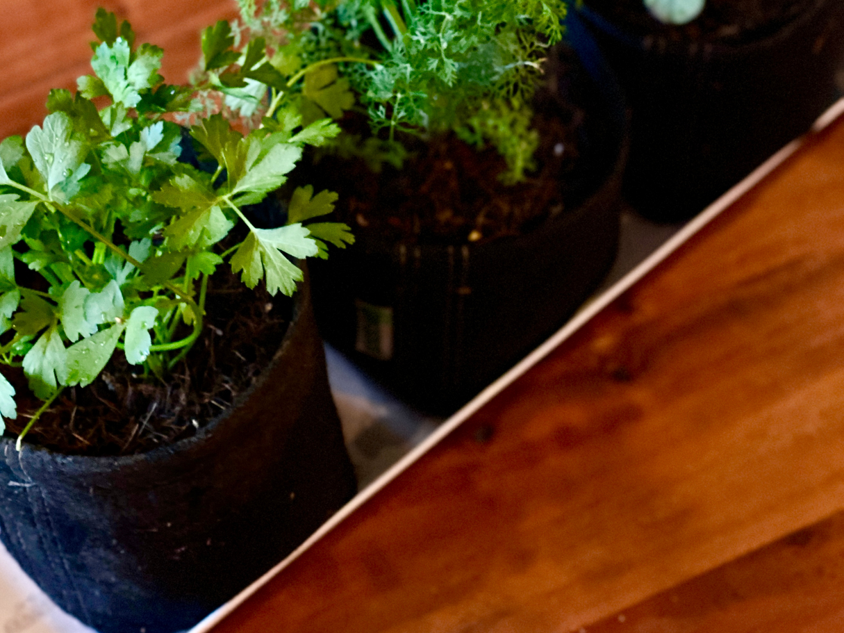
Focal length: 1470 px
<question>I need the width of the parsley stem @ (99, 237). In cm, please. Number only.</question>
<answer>0.3</answer>
